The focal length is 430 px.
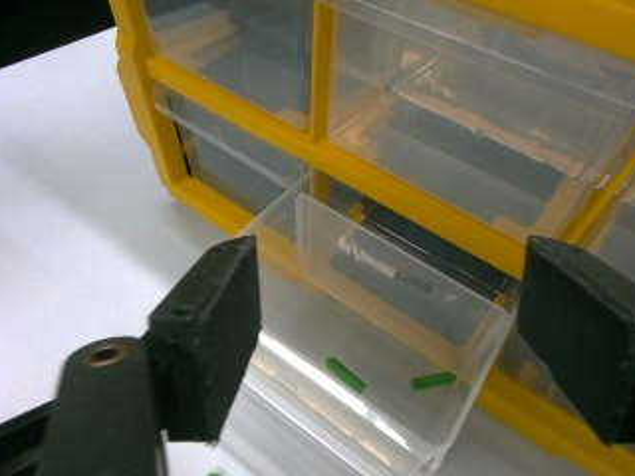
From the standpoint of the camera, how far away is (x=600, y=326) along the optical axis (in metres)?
0.07

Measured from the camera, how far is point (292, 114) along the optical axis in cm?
21.1

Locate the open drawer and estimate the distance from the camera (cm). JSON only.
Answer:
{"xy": [380, 338], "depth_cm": 27.5}

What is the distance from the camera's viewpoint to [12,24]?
49.2 centimetres

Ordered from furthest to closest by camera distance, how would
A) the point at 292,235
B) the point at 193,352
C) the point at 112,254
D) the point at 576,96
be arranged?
the point at 112,254, the point at 292,235, the point at 576,96, the point at 193,352

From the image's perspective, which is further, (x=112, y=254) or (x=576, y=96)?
(x=112, y=254)

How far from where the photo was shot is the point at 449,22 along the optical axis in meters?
0.13

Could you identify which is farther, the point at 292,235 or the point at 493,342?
the point at 292,235

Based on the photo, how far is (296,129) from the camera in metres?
0.21

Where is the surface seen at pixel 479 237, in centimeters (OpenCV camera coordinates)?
(6.9, 0.0, 17.8)

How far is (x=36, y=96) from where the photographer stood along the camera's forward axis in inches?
16.78

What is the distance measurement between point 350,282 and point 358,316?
4.9 cm

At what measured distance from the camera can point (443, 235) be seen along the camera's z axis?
188 mm

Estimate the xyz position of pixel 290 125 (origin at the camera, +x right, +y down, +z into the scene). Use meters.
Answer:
(-0.013, -0.056, 0.216)

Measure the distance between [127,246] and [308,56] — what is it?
0.670 feet

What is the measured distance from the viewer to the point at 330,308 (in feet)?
0.95

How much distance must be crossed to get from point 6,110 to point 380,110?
390 mm

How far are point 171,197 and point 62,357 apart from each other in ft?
0.45
